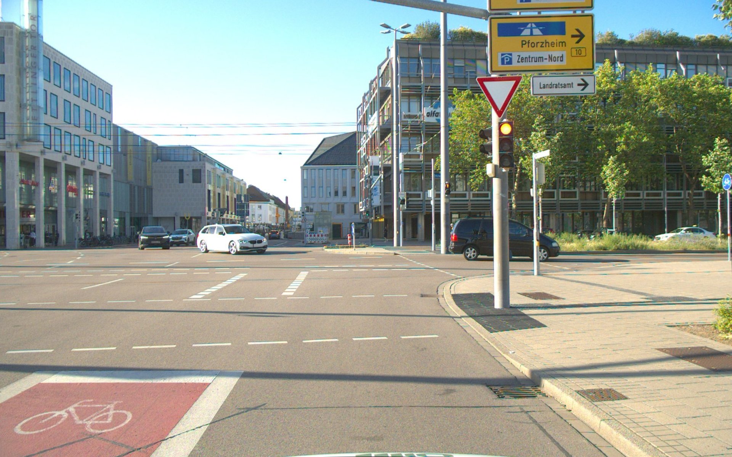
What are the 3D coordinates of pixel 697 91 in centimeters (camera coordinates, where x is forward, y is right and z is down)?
(5827, 3076, -1204)

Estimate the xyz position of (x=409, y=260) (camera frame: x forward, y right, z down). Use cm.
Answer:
(2511, 154, 139)

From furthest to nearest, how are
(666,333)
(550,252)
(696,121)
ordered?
(696,121) → (550,252) → (666,333)

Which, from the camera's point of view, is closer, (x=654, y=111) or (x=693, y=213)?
(x=654, y=111)

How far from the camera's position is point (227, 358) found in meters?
7.15

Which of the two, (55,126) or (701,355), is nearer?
(701,355)

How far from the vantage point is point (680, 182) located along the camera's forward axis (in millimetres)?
71155

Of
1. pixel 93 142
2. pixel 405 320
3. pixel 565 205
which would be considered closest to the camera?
pixel 405 320

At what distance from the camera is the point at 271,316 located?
1017cm

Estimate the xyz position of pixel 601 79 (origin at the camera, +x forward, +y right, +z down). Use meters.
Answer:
(11.07, 4.12, -2.50)

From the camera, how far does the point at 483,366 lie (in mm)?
6863

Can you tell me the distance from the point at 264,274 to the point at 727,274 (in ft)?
43.6

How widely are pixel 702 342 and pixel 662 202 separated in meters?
68.2

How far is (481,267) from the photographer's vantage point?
72.0 ft

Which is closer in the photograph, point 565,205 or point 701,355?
point 701,355

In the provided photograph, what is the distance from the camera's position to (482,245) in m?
25.5

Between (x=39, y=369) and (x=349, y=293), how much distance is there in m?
7.80

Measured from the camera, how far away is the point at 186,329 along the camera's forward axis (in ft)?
29.4

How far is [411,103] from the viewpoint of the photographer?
6724 centimetres

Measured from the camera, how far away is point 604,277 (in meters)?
17.0

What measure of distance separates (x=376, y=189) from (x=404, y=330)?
58.1 metres

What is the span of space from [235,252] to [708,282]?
21.6 metres

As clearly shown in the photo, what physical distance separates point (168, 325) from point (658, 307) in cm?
809
